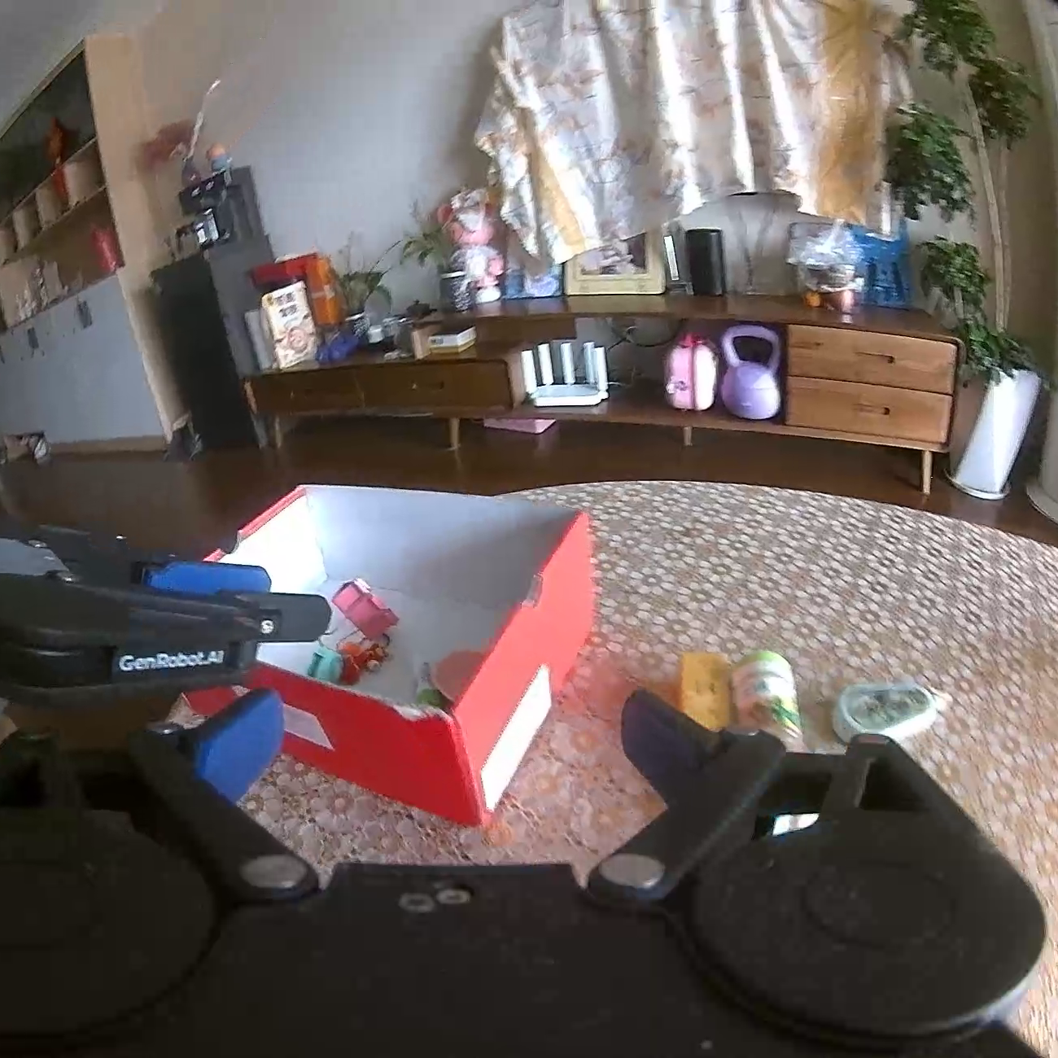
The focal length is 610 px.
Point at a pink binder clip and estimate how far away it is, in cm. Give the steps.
Pixel: (361, 608)
Edge pixels: (342, 586), (386, 632)
Apparent span = sqrt((386 - 342)^2 + (632 - 586)^2) = 64 px
Actual span: about 5.4 cm
Depth = focal length * actual span / apparent span = 610 * 5.4 / 64 = 51.5 cm
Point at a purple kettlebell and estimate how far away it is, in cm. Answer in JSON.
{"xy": [750, 391], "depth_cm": 150.5}
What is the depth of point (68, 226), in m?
2.423
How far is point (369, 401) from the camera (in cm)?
213.3
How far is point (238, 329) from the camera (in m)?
2.249
